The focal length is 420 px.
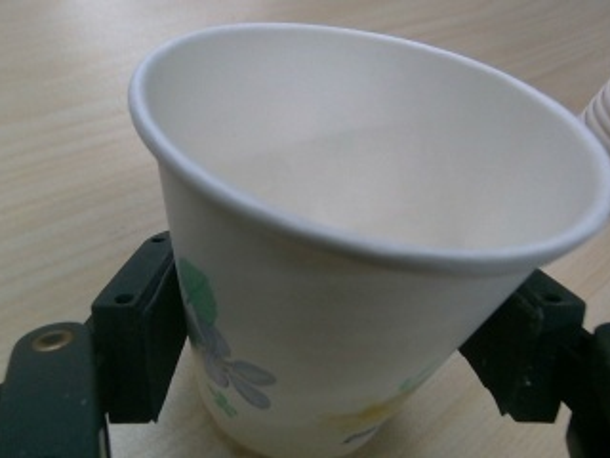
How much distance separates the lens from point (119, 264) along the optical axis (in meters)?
0.136

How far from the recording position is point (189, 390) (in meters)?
0.116

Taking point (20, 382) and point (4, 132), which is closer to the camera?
point (20, 382)

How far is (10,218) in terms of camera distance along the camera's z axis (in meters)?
0.140

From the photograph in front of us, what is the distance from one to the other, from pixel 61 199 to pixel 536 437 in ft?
0.576

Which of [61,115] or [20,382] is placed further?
[61,115]

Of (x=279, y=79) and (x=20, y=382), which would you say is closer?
(x=20, y=382)

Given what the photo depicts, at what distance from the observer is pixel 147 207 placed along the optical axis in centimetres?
15.3

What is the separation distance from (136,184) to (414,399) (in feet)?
0.410

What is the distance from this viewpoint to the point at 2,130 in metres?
0.165

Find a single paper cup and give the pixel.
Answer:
(347, 249)

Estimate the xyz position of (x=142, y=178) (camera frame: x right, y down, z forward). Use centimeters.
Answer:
(-6.5, -2.0, 16.1)

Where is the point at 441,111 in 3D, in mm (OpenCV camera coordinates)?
(28, -24, 87)

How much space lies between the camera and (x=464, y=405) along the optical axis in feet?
0.416

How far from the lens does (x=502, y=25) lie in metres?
0.294

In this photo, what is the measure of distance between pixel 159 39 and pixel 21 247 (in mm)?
144

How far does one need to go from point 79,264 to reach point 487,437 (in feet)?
0.451

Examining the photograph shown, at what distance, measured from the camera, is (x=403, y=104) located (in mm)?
90
